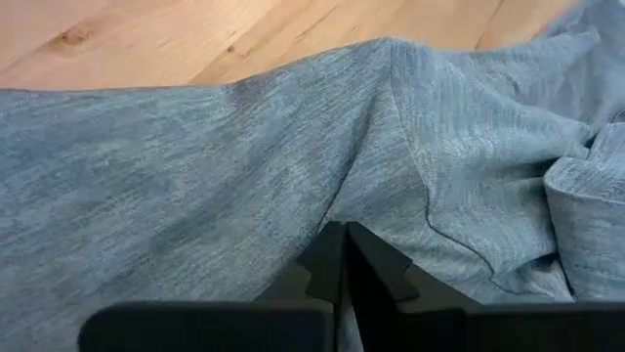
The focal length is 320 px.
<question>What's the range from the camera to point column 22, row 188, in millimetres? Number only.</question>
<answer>89</answer>
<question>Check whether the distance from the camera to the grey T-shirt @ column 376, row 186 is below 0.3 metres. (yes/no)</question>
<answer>yes</answer>
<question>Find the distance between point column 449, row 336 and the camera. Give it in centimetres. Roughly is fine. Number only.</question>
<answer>4</answer>
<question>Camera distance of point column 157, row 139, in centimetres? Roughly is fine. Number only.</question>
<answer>10</answer>
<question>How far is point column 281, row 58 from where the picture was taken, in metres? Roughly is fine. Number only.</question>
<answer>0.14</answer>
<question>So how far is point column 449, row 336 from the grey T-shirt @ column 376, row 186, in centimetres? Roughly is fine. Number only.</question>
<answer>7</answer>
